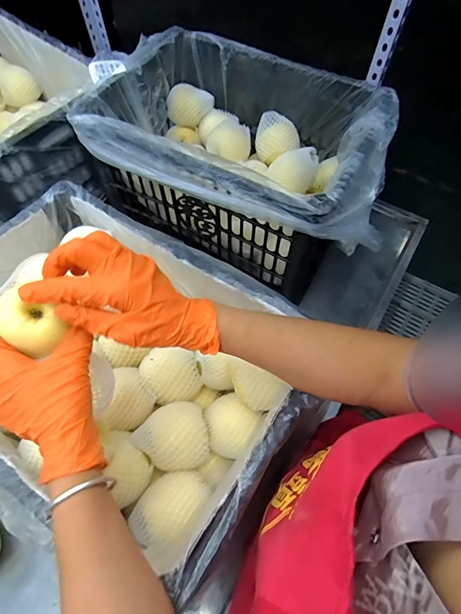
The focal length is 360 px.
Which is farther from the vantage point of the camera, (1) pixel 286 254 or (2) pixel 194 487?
(1) pixel 286 254

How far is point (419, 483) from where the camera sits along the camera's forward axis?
0.715ft

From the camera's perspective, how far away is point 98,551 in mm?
291

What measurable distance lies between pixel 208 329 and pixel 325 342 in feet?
0.399

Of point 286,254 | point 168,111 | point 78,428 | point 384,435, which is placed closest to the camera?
point 384,435

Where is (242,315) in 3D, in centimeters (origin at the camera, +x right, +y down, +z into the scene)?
(1.3, 0.9, 39.2)

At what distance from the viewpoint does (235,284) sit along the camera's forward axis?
468 mm

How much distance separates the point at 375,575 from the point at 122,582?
197mm

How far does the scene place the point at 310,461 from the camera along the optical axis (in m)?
0.412

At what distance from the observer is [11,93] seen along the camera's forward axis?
2.769 feet

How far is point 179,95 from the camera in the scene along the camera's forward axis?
774 mm

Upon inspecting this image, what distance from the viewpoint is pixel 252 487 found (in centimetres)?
36.0

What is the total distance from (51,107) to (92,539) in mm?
685

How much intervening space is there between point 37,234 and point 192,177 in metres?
0.254

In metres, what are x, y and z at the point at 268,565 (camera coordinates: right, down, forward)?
(0.028, 0.195, 0.272)

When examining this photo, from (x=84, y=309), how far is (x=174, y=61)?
25.25 inches

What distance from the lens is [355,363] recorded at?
1.206ft

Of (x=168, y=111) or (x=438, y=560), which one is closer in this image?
(x=438, y=560)

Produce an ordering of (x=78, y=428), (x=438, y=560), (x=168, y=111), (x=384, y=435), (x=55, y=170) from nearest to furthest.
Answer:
(x=438, y=560), (x=384, y=435), (x=78, y=428), (x=55, y=170), (x=168, y=111)

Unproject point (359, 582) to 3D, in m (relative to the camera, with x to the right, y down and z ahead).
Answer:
(0.081, 0.174, 0.227)

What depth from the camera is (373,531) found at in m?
0.235

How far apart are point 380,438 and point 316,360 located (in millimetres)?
126

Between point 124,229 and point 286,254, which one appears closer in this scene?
point 124,229
